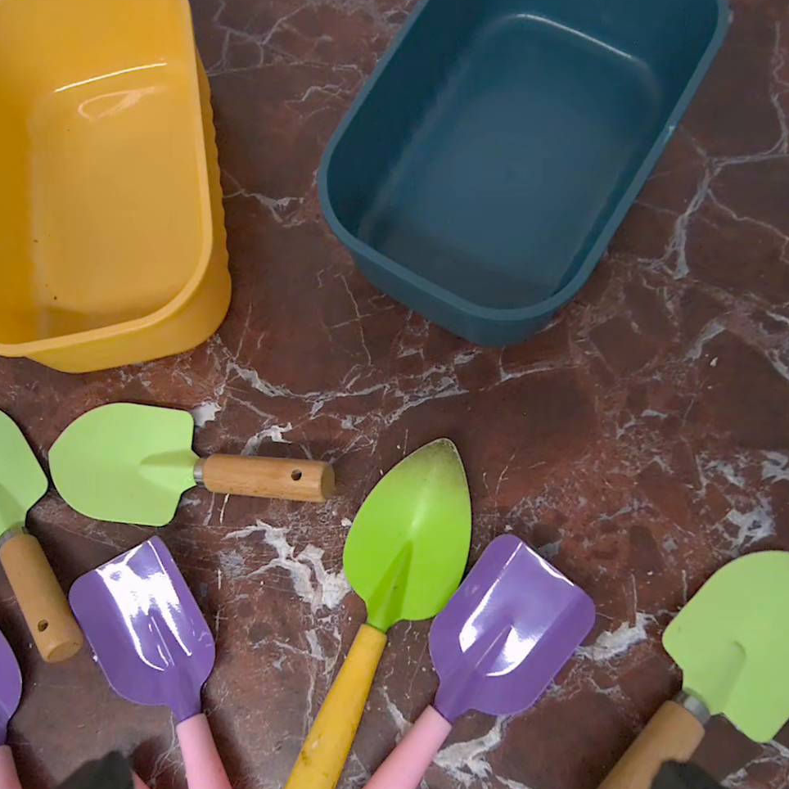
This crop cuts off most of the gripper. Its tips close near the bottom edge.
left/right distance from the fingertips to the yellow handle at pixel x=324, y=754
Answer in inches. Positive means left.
1.3
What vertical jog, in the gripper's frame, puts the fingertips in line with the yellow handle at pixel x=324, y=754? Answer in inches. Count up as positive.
-6.6
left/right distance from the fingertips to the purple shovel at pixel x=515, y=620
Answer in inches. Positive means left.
-2.8
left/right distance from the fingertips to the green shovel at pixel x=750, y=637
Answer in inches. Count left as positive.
-8.0
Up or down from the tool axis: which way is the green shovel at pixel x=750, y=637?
down
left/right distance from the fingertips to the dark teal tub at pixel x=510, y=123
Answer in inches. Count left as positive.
-3.3
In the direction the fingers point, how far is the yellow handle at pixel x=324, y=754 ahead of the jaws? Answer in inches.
5.3
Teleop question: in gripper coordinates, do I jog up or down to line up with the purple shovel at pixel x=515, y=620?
down
